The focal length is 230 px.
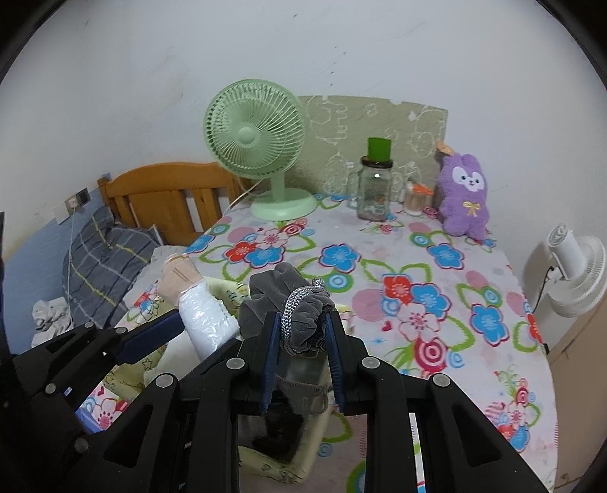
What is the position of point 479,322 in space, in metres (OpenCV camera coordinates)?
(0.271, 0.095, 0.271)

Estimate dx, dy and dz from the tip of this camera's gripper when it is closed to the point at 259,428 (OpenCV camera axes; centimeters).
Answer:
(-3.5, 9.9, 2.2)

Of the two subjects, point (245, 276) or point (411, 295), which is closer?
point (411, 295)

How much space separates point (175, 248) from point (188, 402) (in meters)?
0.665

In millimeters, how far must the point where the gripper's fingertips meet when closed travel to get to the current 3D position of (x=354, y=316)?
199

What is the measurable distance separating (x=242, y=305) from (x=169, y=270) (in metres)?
0.064

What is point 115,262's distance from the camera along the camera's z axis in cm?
71.8

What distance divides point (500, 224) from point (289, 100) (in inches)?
27.02

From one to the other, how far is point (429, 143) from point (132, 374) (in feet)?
2.384

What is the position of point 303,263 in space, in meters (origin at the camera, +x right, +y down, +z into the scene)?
(0.003, 0.006, 0.411)

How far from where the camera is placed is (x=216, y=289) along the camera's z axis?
9.40 inches

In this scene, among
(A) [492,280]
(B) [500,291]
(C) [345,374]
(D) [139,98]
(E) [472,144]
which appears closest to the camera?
(C) [345,374]

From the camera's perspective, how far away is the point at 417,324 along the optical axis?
288 mm

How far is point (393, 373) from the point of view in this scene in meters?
0.070

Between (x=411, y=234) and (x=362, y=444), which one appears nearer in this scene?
(x=362, y=444)

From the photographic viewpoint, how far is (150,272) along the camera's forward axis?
21.13 inches

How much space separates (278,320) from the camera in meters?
0.116

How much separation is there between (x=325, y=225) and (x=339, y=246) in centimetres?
8.9

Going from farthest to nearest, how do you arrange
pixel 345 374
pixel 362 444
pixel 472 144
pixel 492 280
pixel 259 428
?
pixel 472 144 → pixel 492 280 → pixel 362 444 → pixel 259 428 → pixel 345 374

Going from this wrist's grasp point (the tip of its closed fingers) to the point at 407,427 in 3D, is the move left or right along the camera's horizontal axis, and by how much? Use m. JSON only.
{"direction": "right", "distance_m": 0.027}

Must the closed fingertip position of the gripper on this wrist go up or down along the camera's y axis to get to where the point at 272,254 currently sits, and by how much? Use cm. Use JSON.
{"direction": "up", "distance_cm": 4.7}

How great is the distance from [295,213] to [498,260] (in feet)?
1.612

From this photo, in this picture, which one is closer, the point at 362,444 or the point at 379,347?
the point at 362,444

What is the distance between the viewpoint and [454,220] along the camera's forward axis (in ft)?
1.455

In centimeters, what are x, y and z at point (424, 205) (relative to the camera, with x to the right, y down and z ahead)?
(31.7, -14.0, 53.3)

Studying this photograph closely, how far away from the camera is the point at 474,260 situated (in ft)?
1.265

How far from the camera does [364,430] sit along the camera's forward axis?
18.7cm
